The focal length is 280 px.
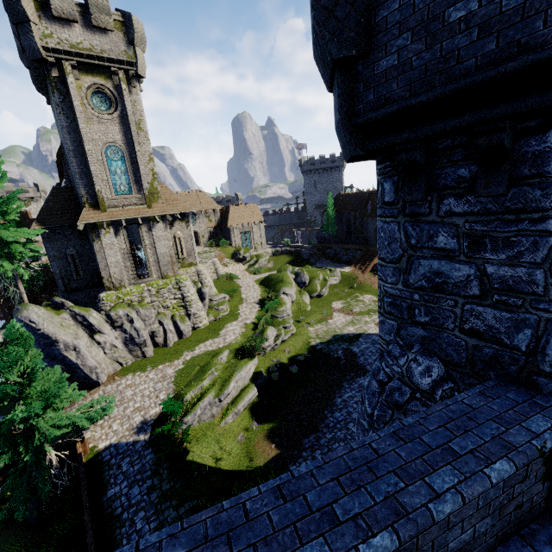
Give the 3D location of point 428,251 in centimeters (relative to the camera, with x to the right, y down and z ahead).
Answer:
(247, -40, 448)

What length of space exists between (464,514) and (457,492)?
223 mm

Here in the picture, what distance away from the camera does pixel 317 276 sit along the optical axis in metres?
38.2

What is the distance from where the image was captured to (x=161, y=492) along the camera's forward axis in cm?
1310

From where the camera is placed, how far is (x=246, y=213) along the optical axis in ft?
164

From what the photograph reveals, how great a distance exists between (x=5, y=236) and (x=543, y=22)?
24139 millimetres

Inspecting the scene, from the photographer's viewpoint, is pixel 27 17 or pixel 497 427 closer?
pixel 497 427

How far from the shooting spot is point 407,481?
277cm

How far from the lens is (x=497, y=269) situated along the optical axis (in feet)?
12.5

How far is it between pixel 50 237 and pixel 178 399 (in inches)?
675

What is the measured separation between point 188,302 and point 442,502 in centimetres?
2490

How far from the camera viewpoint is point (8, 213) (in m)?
18.3

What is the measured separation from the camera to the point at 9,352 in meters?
10.8

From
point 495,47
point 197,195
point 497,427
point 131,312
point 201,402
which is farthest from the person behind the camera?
point 197,195

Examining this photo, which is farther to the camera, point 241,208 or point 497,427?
point 241,208

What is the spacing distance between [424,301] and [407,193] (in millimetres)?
1837

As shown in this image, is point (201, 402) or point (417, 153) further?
point (201, 402)

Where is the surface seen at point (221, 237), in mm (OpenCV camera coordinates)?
(-9618, -6740, 48469)

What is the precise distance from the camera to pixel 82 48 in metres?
19.1

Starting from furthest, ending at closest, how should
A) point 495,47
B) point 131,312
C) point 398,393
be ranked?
point 131,312 > point 398,393 > point 495,47

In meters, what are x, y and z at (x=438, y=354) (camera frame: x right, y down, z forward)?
(2.80, 1.34, 4.75)

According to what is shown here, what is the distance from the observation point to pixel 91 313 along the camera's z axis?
20875mm

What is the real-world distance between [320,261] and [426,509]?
46791 millimetres
